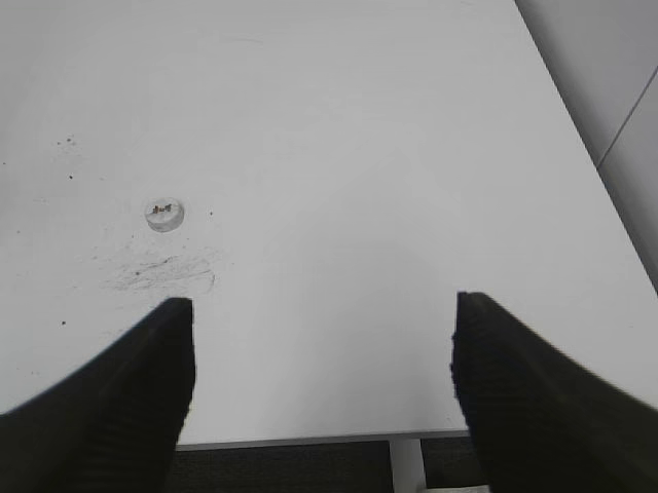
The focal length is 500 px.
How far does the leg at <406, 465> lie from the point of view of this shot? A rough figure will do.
about 107 cm

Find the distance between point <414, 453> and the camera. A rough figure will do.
about 108 cm

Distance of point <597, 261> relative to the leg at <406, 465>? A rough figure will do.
about 82 cm

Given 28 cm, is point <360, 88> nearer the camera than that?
no

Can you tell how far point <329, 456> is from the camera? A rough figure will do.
about 108 cm

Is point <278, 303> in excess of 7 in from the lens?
yes

